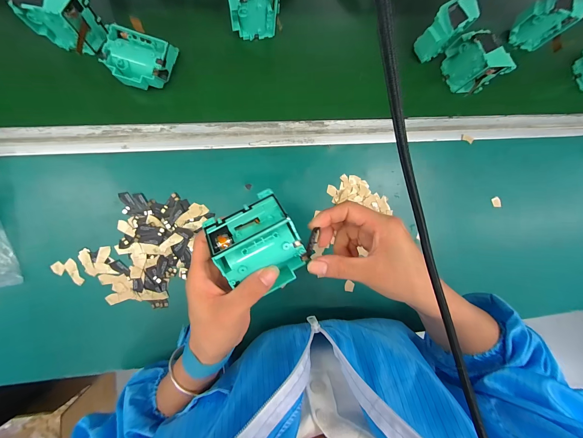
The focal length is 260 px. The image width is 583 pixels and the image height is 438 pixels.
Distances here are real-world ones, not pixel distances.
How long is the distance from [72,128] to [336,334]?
441 mm

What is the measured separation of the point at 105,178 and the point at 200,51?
0.25 m

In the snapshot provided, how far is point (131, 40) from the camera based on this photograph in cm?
35.2

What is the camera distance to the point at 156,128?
0.38 metres

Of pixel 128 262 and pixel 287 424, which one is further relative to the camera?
pixel 128 262

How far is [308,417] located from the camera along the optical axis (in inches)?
8.89

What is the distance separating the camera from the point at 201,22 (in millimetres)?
409

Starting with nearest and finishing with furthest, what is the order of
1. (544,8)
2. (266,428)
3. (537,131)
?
(266,428) → (544,8) → (537,131)

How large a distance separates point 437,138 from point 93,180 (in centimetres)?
52.4

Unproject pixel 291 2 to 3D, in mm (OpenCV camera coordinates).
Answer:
(0, -353, 431)

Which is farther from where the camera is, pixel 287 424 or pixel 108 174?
pixel 108 174

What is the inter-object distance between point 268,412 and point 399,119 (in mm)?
229

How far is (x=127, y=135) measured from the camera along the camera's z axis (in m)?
0.37

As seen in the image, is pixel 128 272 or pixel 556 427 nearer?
pixel 556 427

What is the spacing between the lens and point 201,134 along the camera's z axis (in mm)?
385

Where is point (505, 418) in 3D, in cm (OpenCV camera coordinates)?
(19.3, 17.9, 23.8)

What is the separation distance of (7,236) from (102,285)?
13.5 centimetres

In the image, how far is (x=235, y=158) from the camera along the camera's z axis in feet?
1.28

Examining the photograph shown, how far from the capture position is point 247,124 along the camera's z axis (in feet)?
1.30

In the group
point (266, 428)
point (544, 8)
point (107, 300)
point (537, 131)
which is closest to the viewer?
point (266, 428)

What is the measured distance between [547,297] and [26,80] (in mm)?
1615

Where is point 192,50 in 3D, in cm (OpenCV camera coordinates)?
(-15.9, -26.9, 42.4)

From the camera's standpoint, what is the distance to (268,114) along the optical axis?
50.9 centimetres
